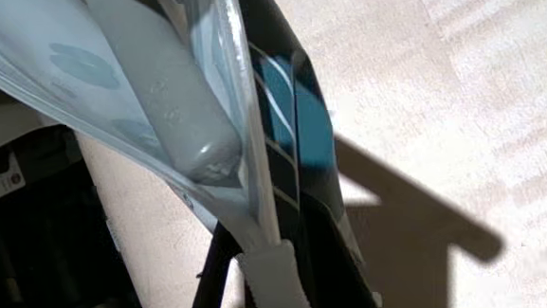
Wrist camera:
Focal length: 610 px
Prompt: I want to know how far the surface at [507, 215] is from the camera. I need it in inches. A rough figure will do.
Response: ~8 in

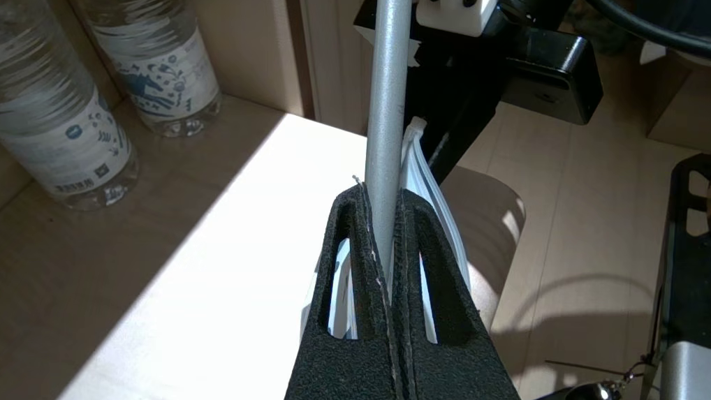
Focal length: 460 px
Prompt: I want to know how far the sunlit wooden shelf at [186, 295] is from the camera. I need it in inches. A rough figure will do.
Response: ~11 in

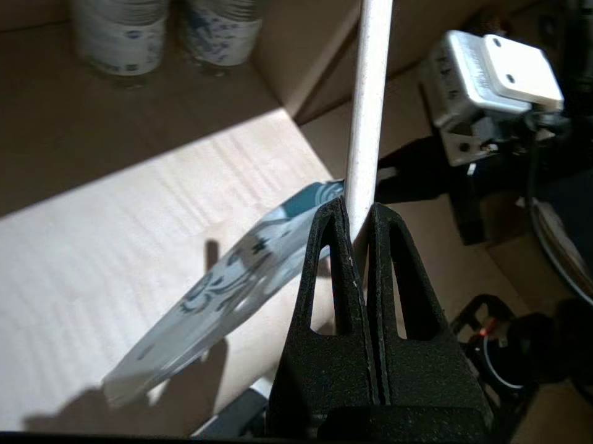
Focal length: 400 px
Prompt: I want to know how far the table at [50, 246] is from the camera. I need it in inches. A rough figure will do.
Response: ~12 in

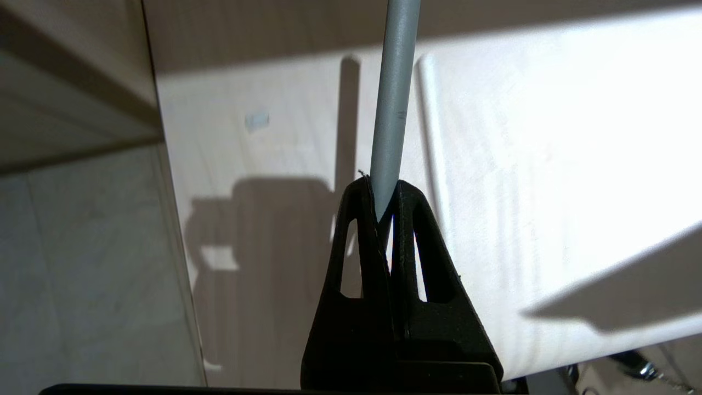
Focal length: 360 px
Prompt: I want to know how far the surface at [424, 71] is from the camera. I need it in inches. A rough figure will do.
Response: ~8 in

